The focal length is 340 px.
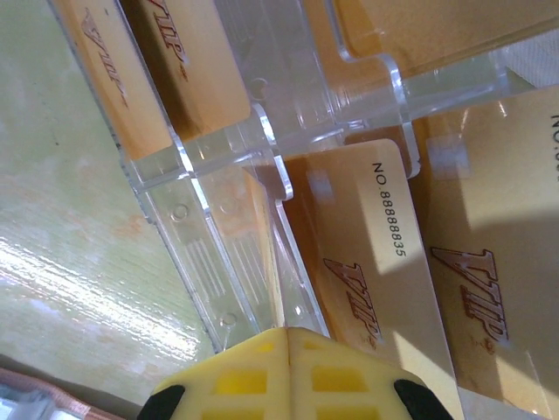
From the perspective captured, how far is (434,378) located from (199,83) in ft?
0.357

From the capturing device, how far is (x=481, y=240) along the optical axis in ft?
0.269

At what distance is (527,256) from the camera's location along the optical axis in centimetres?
7.6

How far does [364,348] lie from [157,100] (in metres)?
0.106

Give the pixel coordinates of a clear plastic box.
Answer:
(263, 131)

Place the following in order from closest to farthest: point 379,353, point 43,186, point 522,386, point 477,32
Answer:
1. point 477,32
2. point 522,386
3. point 379,353
4. point 43,186

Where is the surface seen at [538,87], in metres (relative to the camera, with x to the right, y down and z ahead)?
(0.048, -0.023, 0.062)

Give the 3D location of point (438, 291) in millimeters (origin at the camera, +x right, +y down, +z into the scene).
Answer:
(45, 23, 98)

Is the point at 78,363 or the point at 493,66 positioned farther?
the point at 78,363

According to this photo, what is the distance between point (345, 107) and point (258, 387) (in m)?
0.071

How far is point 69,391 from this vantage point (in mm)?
172

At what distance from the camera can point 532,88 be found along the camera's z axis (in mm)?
63

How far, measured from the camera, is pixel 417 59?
0.241 feet

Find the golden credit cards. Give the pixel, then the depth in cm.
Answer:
(367,254), 9.5 cm

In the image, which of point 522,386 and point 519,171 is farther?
point 522,386

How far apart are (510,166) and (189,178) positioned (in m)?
0.125

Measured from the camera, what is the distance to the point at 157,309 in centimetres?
17.1

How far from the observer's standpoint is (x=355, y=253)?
99 mm

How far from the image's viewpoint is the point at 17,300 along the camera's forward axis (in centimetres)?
15.8
